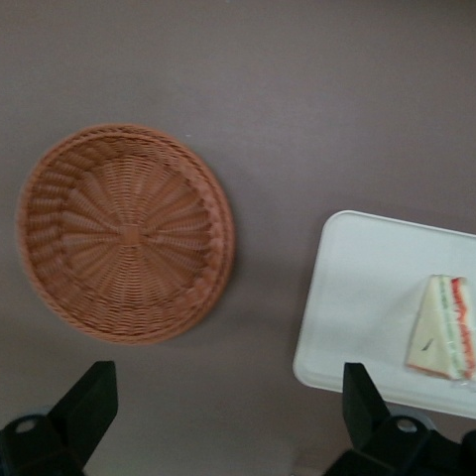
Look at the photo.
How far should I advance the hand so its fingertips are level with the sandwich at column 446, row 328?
Approximately 31.3 centimetres
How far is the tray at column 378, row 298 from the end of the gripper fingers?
Approximately 42.9 centimetres
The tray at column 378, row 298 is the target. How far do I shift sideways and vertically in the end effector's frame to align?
18.2 centimetres right / 9.2 centimetres down
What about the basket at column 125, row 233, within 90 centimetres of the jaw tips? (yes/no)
Yes
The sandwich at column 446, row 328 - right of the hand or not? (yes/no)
Yes
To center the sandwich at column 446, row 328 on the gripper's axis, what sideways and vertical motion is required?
25.2 centimetres right / 11.1 centimetres down
